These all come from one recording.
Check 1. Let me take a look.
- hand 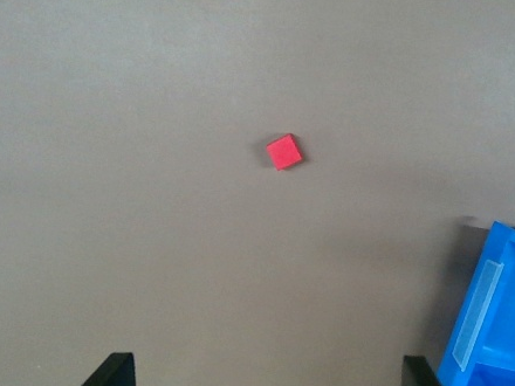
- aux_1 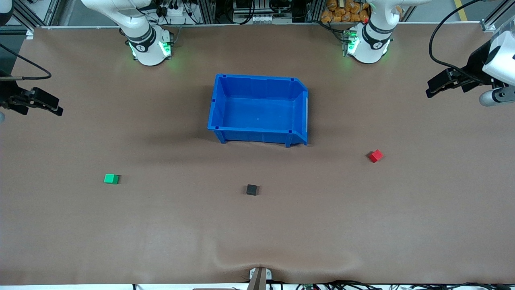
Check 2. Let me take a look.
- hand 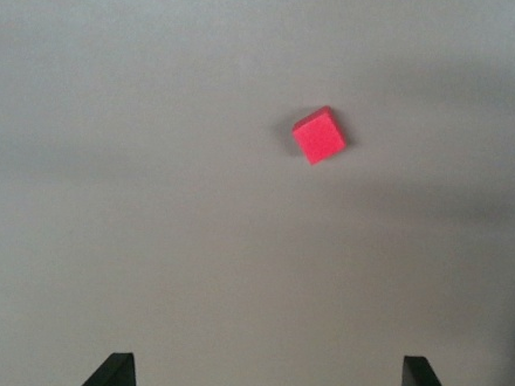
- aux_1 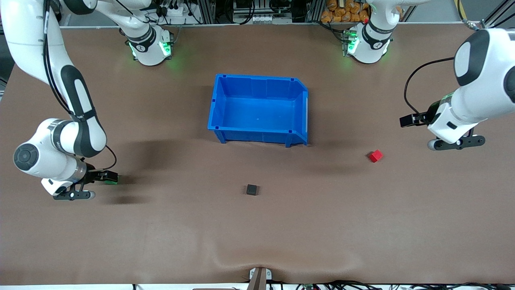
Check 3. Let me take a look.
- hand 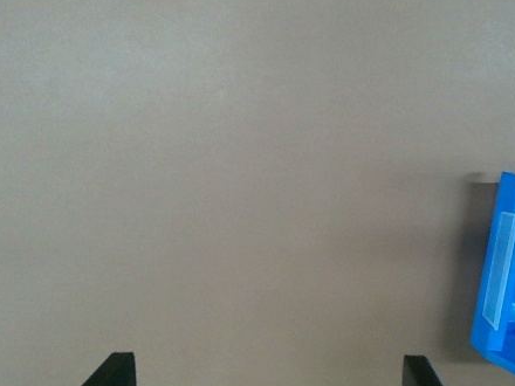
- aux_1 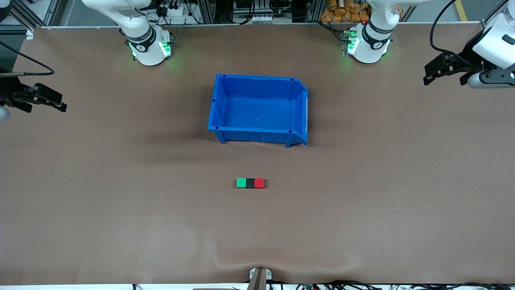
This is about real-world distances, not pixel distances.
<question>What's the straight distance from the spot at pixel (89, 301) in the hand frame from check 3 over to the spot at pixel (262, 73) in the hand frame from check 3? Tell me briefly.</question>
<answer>I'd say 410 mm.</answer>
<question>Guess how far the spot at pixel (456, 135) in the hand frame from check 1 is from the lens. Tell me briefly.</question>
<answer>Roughly 576 mm.</answer>
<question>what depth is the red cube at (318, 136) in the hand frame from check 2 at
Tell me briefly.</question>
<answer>Maybe 392 mm.</answer>
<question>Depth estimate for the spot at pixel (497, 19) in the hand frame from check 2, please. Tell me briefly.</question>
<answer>I'd say 356 mm.</answer>
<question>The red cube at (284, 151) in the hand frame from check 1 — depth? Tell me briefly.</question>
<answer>586 mm.</answer>
